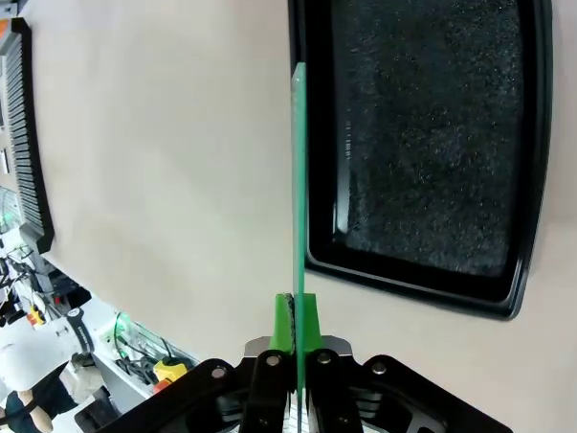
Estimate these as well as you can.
In camera coordinates, pixel (x=509, y=103) has a depth of 14.0 cm.
The range from the camera to pixel (x=229, y=15) is 23.2 cm.
From the camera's viewpoint, the farther of pixel (x=389, y=3) and pixel (x=483, y=364) is pixel (x=483, y=364).
Pixel (x=288, y=63) has a depth from the camera of 21.9 cm.
The estimated depth of pixel (x=62, y=105) from the camera is 43.1 cm.
The vector from pixel (x=288, y=63) to pixel (x=229, y=15) has a length of 6.9 cm.
From the lens, pixel (x=570, y=338) is about 15.7 cm away.
